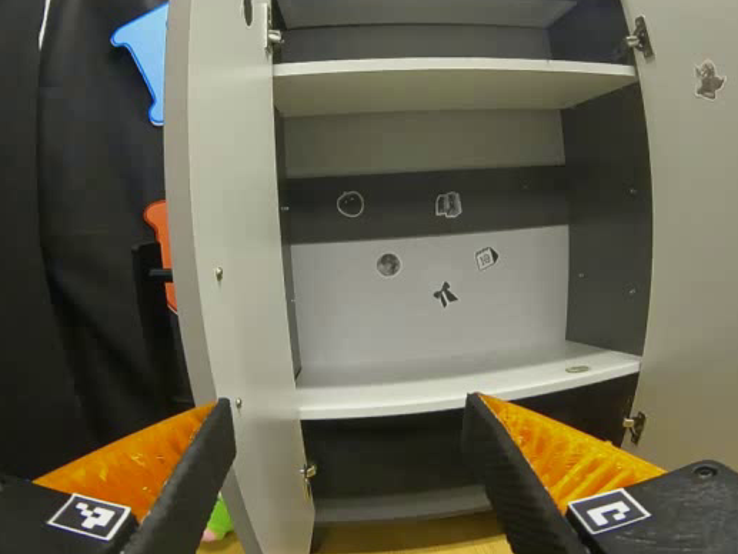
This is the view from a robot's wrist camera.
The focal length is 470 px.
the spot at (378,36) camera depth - 24.4 inches.
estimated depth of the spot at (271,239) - 16.1 inches.
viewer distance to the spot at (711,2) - 10.6 inches.
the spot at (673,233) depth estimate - 17.4 inches.
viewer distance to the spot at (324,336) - 29.7 inches.
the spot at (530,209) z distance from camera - 29.2 inches.
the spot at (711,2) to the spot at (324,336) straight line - 29.6 inches.
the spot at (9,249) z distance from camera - 27.1 inches.
